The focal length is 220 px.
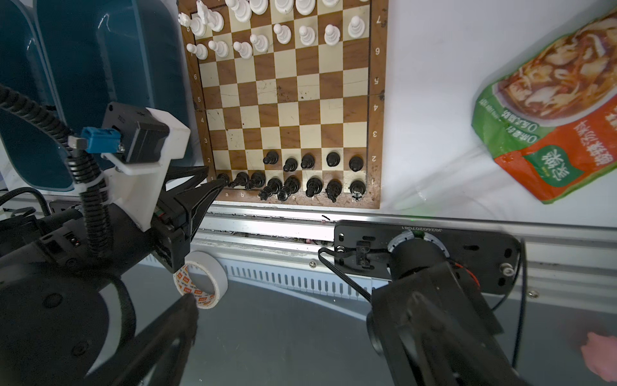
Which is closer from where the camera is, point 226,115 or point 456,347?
point 456,347

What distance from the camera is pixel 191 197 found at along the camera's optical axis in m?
0.222

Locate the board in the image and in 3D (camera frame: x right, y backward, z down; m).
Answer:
[283,100], at (-0.021, -0.252, -0.090)

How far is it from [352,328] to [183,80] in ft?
1.373

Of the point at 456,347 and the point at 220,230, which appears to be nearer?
the point at 456,347

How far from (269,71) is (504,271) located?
1.118 ft

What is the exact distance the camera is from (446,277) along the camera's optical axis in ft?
0.494

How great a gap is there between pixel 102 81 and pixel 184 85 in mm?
140

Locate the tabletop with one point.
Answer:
(428, 100)

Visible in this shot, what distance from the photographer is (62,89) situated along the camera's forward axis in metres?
0.286

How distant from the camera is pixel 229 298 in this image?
1.283ft

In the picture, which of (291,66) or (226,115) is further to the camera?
(226,115)

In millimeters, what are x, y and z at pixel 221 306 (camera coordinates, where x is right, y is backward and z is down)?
(-149, -403, 216)

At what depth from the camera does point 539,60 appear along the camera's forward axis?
18.6 centimetres

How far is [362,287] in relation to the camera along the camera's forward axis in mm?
305

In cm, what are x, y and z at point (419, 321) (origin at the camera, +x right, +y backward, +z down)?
(4.7, -8.6, 5.2)

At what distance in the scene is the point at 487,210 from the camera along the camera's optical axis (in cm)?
23.6

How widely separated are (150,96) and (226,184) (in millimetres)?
126

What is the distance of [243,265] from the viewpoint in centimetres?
35.9
